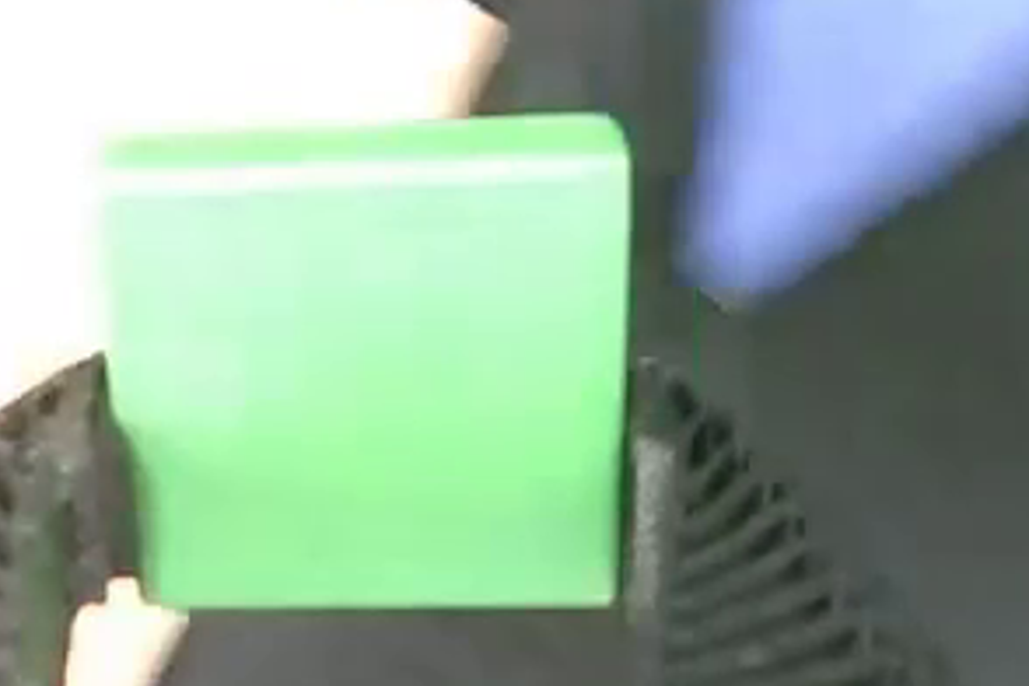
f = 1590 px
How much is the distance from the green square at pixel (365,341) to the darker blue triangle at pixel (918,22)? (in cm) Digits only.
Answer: 8.6
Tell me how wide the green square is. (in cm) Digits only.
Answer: 4.0
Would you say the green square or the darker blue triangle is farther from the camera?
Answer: darker blue triangle
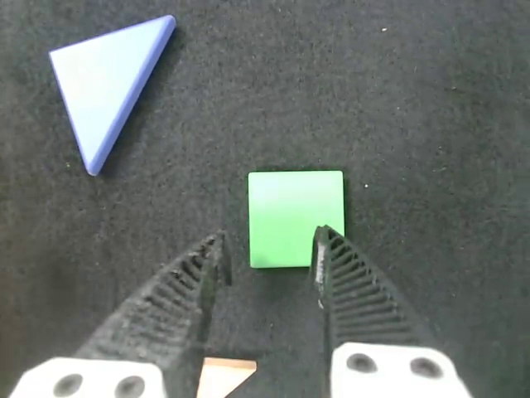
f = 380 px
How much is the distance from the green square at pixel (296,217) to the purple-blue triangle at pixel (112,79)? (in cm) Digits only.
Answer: 8.6
